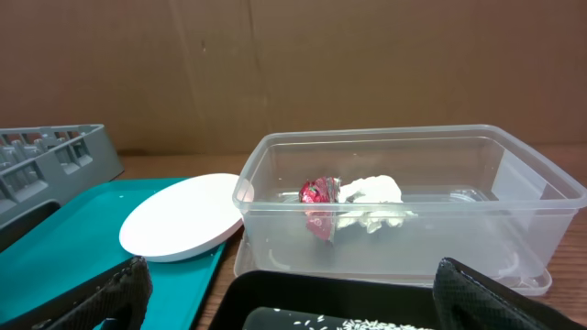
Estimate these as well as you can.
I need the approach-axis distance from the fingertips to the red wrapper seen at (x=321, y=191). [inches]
11.1 inches forward.
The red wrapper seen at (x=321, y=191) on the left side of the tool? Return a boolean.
False
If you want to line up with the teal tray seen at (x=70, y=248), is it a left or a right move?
Left!
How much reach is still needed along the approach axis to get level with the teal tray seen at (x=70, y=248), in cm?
About 24.8 centimeters.
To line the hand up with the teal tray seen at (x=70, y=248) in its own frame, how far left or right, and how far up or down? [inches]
12.1 inches left and 8.1 inches down.
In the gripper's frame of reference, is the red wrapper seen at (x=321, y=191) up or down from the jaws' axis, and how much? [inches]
5.1 inches down.
